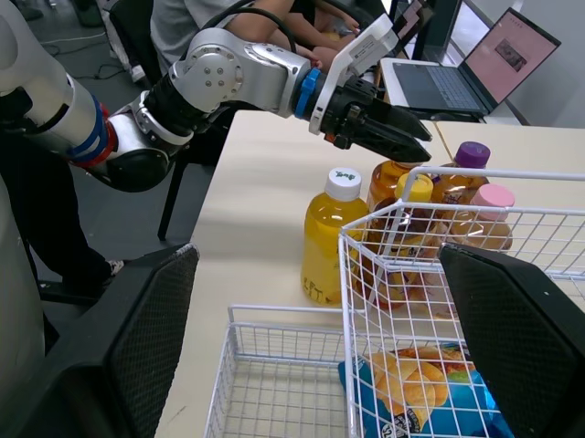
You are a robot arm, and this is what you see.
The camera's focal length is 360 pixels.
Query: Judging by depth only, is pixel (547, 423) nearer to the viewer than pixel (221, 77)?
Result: yes
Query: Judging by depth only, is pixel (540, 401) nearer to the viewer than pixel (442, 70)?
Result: yes
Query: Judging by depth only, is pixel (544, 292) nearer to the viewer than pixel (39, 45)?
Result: yes
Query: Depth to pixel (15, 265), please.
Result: ~29.0 cm
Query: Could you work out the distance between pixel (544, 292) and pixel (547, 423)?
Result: ~2.3 cm
